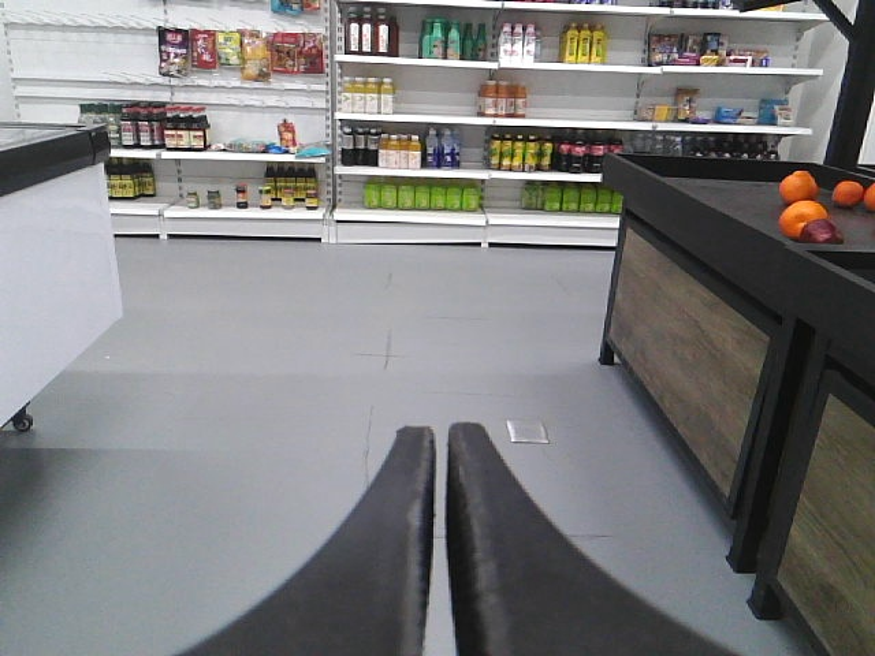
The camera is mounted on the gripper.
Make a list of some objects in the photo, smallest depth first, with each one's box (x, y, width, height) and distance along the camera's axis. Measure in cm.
1. orange fruit: [778, 200, 51, 39], 147.6 cm
2. orange fruit: [833, 180, 32, 28], 177.7 cm
3. orange fruit: [779, 171, 40, 34], 178.4 cm
4. white bottle: [510, 23, 15, 43], 375.1 cm
5. white bottle: [499, 23, 14, 43], 375.3 cm
6. white bottle: [522, 23, 15, 43], 375.6 cm
7. yellow bottle: [576, 23, 17, 41], 378.2 cm
8. yellow bottle: [591, 25, 16, 39], 378.6 cm
9. yellow bottle: [562, 23, 16, 41], 381.6 cm
10. red snack bag: [190, 29, 29, 41], 388.1 cm
11. green bottle: [414, 184, 17, 26], 403.3 cm
12. green bottle: [446, 183, 16, 29], 404.5 cm
13. green bottle: [462, 183, 19, 29], 405.2 cm
14. green bottle: [544, 183, 19, 29], 410.0 cm
15. green bottle: [562, 183, 18, 29], 410.3 cm

